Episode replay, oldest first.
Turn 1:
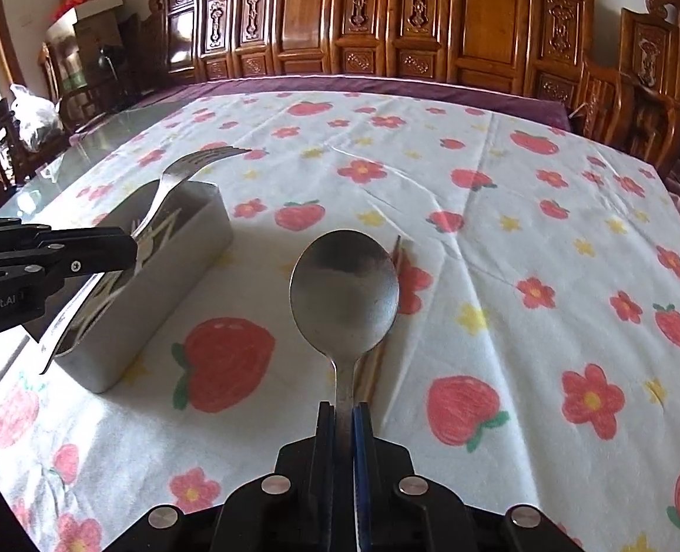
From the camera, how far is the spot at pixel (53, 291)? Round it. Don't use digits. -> eleven centimetres
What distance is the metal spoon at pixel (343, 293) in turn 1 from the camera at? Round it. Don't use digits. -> fourteen centimetres
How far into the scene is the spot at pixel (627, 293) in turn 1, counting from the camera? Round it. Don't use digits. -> twenty-five centimetres
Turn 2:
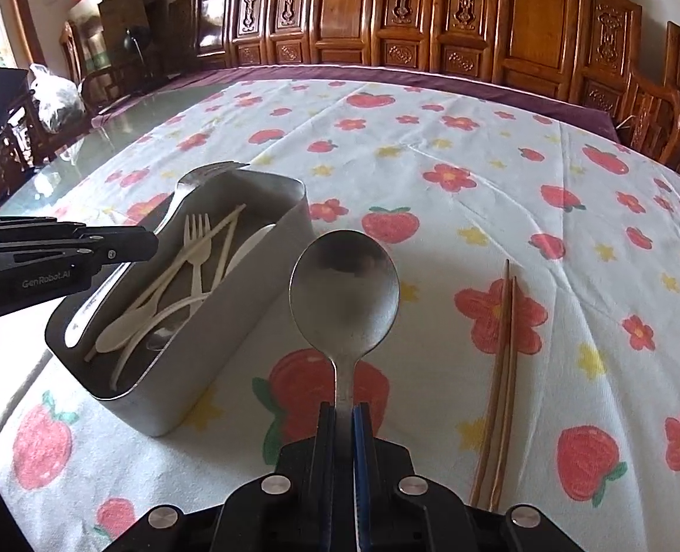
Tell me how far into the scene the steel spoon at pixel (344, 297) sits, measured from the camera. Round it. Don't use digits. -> fifteen centimetres
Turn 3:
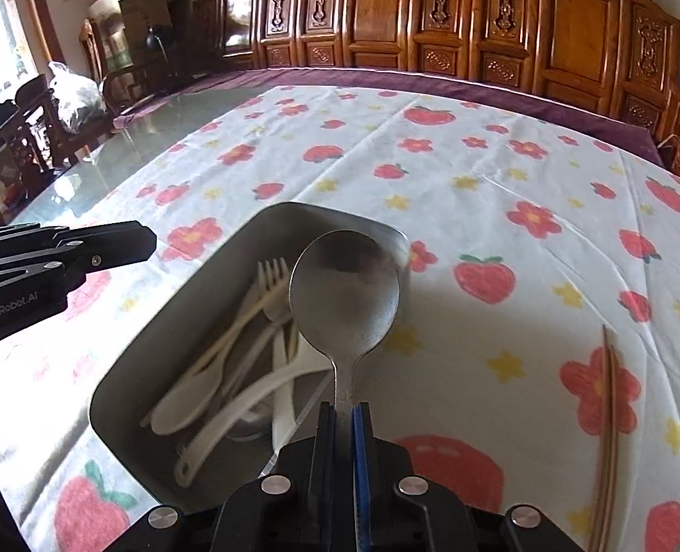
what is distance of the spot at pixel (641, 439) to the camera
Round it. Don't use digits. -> sixteen centimetres
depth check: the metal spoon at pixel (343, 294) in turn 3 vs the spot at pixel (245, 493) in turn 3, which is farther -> the metal spoon at pixel (343, 294) in turn 3
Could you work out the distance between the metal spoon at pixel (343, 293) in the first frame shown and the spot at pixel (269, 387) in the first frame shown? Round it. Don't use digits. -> eleven centimetres
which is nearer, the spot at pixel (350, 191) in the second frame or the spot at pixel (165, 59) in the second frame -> the spot at pixel (350, 191) in the second frame
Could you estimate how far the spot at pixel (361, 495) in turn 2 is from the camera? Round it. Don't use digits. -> seven centimetres
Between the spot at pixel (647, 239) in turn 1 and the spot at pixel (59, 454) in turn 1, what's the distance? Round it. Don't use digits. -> sixty-one centimetres
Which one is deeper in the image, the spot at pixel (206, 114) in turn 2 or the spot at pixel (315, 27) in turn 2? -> the spot at pixel (315, 27) in turn 2
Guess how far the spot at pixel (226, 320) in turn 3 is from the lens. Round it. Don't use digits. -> twenty-six centimetres
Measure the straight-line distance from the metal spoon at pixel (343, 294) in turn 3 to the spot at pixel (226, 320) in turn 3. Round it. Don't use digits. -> fourteen centimetres
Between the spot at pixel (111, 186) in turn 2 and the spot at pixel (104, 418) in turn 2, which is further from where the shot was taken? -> the spot at pixel (111, 186) in turn 2
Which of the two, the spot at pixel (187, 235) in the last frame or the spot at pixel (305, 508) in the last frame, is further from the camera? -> the spot at pixel (187, 235) in the last frame
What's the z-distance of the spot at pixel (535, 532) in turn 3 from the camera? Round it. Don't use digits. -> five centimetres
